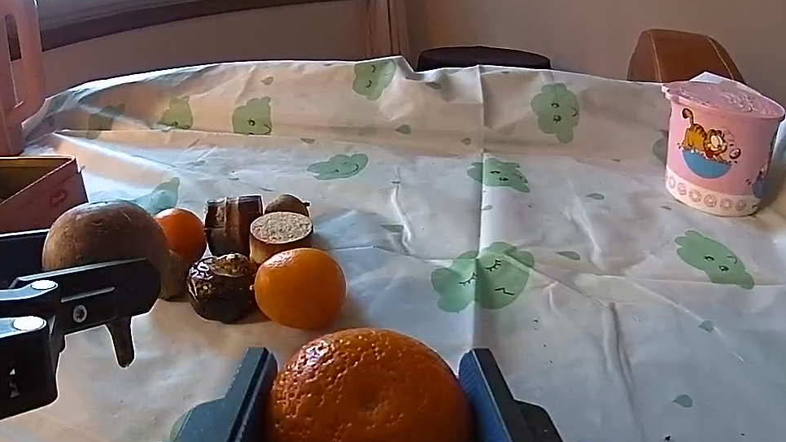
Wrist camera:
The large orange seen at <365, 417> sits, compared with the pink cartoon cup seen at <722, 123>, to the left in the photo.
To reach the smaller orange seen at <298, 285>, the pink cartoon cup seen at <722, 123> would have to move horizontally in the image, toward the left.
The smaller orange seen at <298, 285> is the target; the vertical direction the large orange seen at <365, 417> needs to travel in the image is up.
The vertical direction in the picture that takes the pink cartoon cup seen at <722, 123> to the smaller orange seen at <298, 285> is down.
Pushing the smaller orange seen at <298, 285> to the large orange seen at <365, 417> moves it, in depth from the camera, closer
